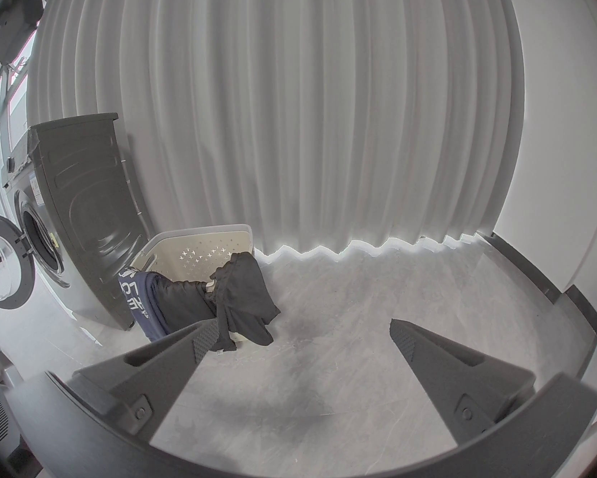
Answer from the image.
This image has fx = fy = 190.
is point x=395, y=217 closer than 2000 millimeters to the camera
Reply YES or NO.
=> YES
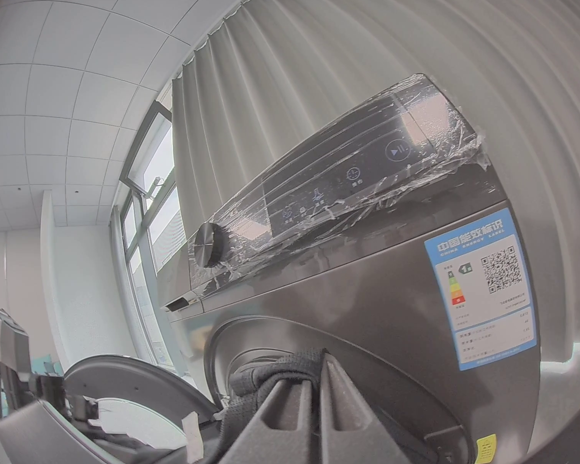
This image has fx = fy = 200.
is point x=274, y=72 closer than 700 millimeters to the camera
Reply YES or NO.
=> NO
